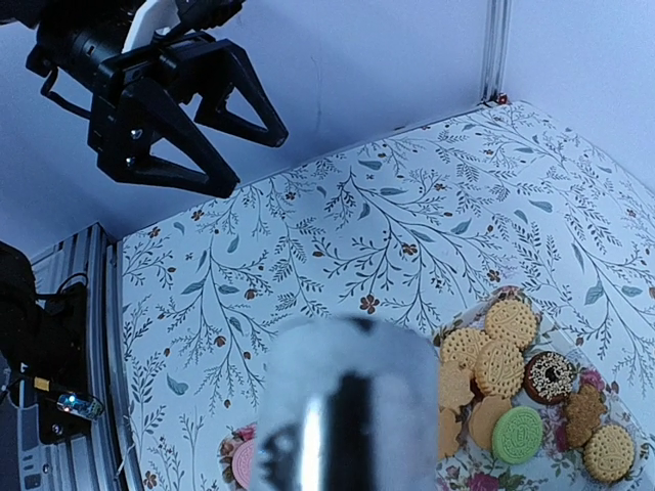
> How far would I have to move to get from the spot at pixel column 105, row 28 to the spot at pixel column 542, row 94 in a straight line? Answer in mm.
629 mm
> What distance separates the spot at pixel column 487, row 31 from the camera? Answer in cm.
49.9 cm
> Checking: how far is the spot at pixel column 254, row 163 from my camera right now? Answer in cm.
51.0 cm
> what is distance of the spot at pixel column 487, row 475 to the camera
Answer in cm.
5.7 cm
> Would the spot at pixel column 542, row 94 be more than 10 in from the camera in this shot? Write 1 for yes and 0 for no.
1
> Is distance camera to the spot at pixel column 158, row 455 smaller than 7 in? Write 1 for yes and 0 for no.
0
